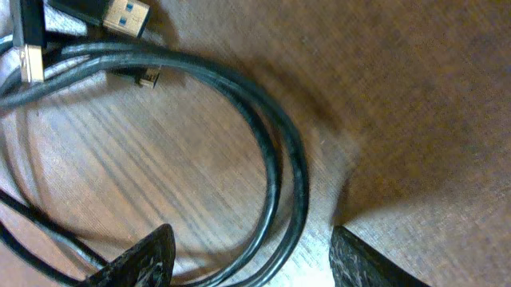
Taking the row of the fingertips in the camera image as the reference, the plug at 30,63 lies above it.
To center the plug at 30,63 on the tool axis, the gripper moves 0.086 meters to the left and 0.058 meters up.
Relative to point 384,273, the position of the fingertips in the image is higher.
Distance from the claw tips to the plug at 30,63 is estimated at 0.108 meters.
